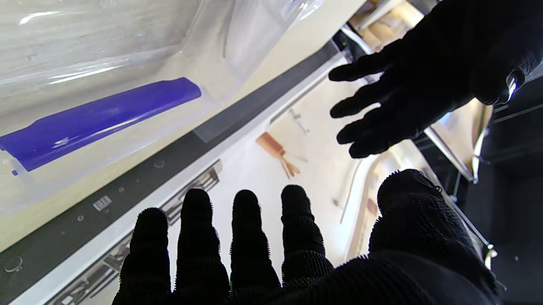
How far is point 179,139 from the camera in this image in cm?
55.3

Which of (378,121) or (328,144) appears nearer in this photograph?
(378,121)

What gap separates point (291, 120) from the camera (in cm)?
74.1

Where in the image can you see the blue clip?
[93,120]

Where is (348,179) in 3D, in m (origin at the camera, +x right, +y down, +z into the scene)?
(0.277, 0.085, 0.756)

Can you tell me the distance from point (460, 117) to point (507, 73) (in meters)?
1.71

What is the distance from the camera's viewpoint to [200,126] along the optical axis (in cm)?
59.2

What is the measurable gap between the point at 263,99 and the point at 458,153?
1.28 metres

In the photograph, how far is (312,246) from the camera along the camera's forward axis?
0.11 meters

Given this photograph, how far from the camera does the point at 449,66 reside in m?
0.19

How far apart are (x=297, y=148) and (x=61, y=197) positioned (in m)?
0.55

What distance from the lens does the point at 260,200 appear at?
1.927 ft

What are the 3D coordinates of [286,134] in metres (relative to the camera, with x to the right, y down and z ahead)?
(0.071, -0.061, 0.713)

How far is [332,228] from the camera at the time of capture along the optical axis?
662 millimetres

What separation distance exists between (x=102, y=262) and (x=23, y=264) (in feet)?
0.34

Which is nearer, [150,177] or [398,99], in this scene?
[398,99]

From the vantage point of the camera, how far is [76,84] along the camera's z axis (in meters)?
0.18

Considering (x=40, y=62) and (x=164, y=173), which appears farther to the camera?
(x=164, y=173)
